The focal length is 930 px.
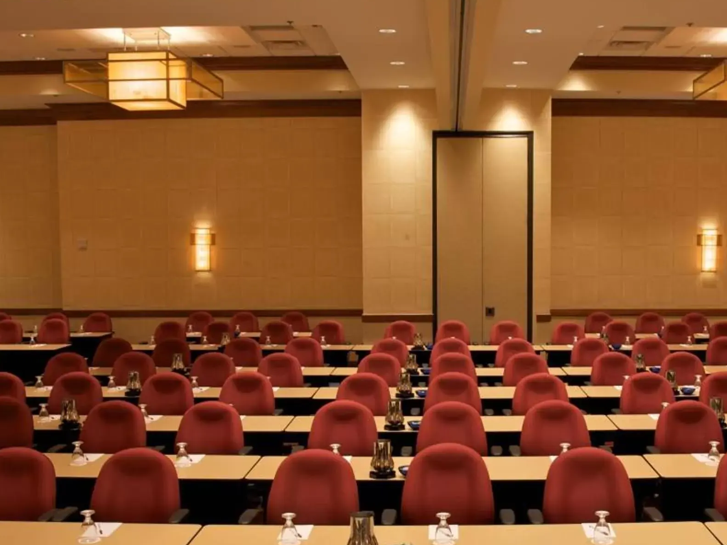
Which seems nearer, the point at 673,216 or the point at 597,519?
the point at 597,519

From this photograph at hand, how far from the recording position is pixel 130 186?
16475mm

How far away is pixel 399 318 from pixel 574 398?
6122mm

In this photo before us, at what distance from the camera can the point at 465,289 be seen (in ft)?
47.6

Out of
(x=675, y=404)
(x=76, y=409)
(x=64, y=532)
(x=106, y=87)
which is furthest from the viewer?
(x=106, y=87)

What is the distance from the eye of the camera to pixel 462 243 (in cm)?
1448

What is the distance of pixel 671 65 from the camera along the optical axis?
13916mm

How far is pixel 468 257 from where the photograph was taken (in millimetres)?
14507

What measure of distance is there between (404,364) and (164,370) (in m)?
2.72

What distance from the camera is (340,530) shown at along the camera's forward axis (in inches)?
190

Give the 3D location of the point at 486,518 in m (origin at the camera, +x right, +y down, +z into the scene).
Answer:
(0.70, 1.42, 5.24)

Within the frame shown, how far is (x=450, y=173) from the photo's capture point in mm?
14427

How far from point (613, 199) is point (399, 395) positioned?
827 cm

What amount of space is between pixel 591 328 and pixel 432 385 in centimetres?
670

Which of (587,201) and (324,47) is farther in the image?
(587,201)

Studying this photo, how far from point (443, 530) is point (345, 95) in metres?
11.8

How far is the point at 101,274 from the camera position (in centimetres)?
1649

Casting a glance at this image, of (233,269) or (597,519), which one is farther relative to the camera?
(233,269)

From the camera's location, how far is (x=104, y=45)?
1300 cm

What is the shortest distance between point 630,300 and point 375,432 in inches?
388

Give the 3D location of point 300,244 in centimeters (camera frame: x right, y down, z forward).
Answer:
(-104, -46, 1614)

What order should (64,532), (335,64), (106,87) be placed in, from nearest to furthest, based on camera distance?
(64,532), (106,87), (335,64)

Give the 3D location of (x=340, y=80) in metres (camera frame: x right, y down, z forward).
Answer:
(-0.33, -2.92, 14.68)
